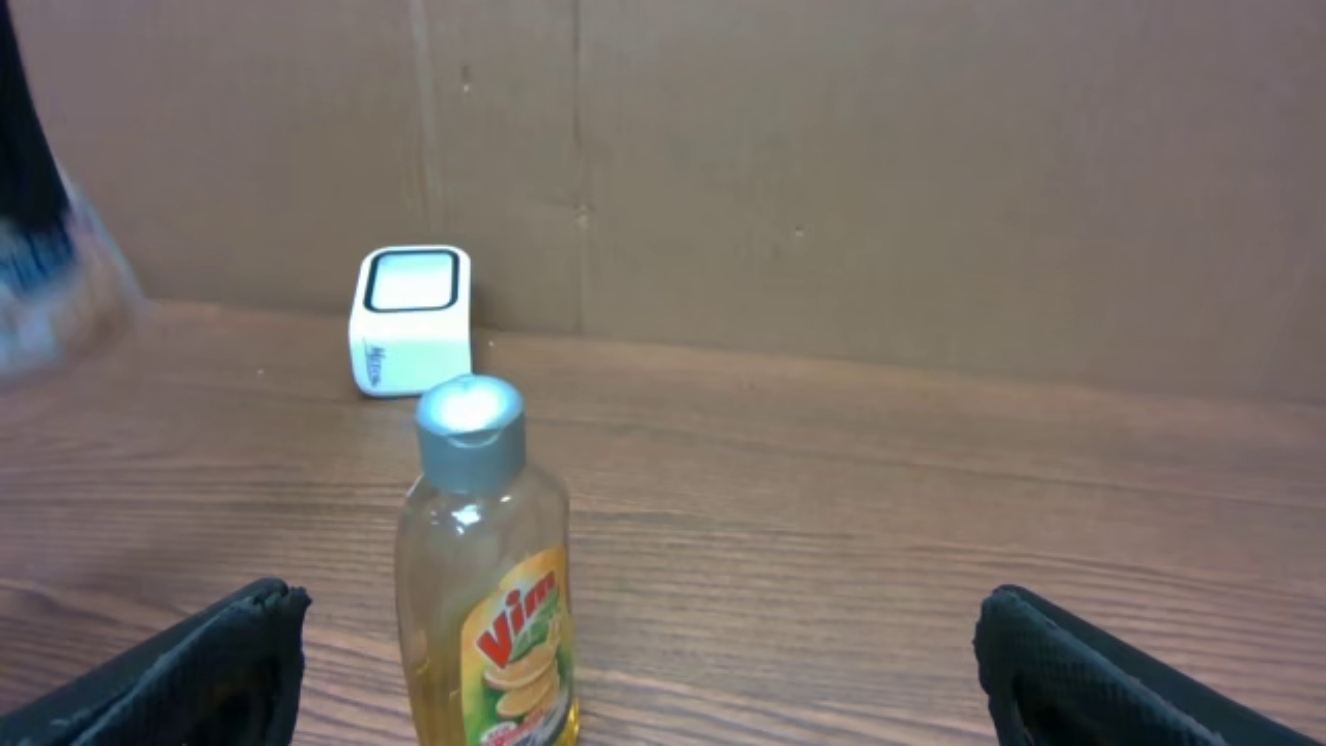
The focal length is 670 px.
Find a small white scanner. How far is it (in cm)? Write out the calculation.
Pixel: (415, 318)
Endpoints: (351, 321), (469, 321)
Size in the image = 469 - 351 = 118 px
Real size ≈ 8.8 cm
Depth = focal length · real size / size in the image = 670 · 8.8 / 118 = 50.0 cm
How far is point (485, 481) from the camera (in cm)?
19.3
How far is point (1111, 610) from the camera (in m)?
0.348
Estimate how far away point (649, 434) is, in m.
0.493
